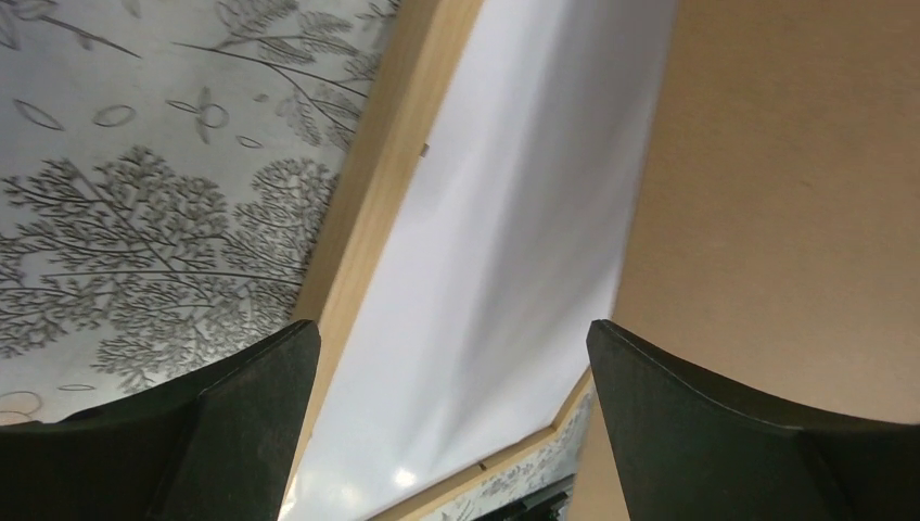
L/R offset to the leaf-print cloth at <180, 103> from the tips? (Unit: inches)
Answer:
left by 2.5 in
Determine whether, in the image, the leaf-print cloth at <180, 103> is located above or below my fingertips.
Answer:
above
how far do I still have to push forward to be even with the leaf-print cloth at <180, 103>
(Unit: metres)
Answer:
0.015 m
